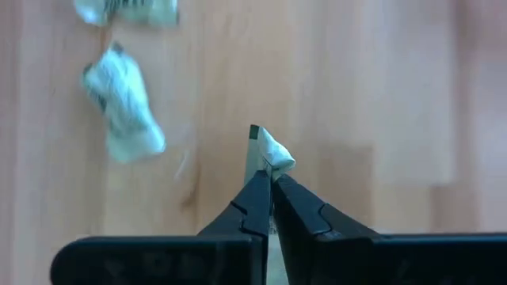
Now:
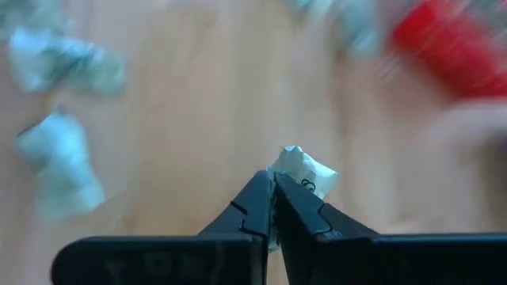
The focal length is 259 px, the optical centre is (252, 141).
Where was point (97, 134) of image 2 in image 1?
[155, 75]
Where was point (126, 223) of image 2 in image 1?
[190, 173]
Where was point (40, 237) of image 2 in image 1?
[109, 182]
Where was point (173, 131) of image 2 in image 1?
[238, 68]
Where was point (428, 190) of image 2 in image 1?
out of view
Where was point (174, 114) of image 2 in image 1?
[239, 48]
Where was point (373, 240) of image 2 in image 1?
on the gripper
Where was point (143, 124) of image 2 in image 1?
[204, 62]
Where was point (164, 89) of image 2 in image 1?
[226, 19]
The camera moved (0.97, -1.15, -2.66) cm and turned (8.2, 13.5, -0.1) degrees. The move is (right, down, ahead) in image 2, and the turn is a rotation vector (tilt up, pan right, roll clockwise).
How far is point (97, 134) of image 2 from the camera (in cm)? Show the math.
Same point in image 1: (155, 75)
Lens distortion: small
With the camera's turn undone = (155, 75) rotated by (-8.2, -13.5, 0.1) degrees = (81, 107)
Shift in y = 107 - 134 = -27 px
Pixels from centre = 107 - 141 = -34 px
Depth = (focal length × move down - pixels from centre × move ahead) / shift = (259 × (-1.15) - (-34) × (-2.66)) / (-27) = (-297.85 - 90.44) / (-27) = -388.29 / (-27) = 14.4 cm
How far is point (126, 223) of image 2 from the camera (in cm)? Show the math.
Same point in image 1: (190, 173)
Lens distortion: small
With the camera's turn undone = (190, 173) rotated by (-8.2, -13.5, 0.1) degrees = (117, 216)
Shift in x = 117 - 126 = -9 px, too small to triangulate
Estimated depth ≈ 13.7 cm
